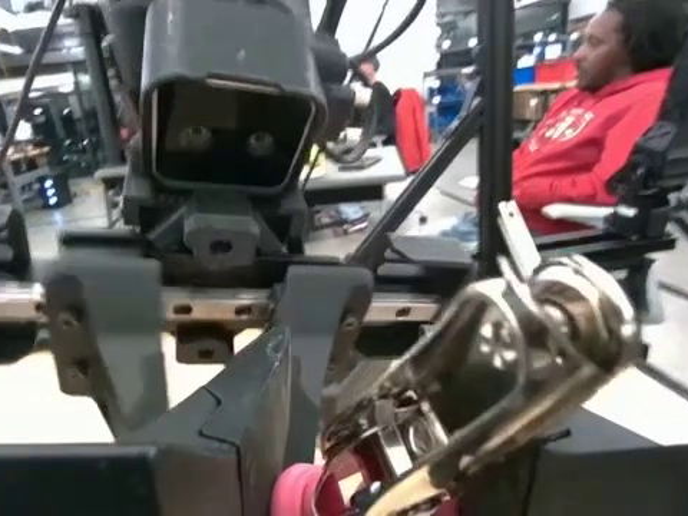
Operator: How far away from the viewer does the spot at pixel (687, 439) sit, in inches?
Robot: The camera is 13.5 inches from the spot at pixel (687, 439).
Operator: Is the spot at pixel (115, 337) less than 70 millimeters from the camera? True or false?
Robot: false
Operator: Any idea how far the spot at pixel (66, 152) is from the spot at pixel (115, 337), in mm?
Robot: About 5132 millimeters.
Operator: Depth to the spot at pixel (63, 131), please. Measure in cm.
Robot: Roughly 430.9 centimeters from the viewpoint.
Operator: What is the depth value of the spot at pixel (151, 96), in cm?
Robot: 12.4 centimeters or so.
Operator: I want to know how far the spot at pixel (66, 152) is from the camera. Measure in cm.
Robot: About 436.4 centimeters from the camera.
